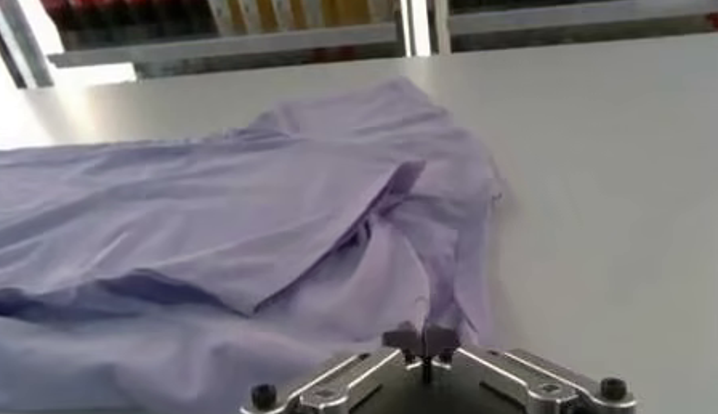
Q: Which has the larger distance to the camera, the surface at (124, 140) or the surface at (26, 52)?
A: That's the surface at (26, 52).
Q: distance from camera to the surface at (643, 142)? Answer in centimeters. Roughly is fine.
A: I'd say 41 cm.
Q: Give the depth of the surface at (346, 344) relative to the camera. Answer in centimeters. Roughly is fine.
A: About 27 cm.
Q: Please determine whether the surface at (143, 106) is closer to the camera than the surface at (473, 228). (yes/no)
A: no
Q: Kindly provide the distance between the surface at (26, 52) and the surface at (473, 228). Answer in centimeters. Roughly is fine.
A: 231 cm
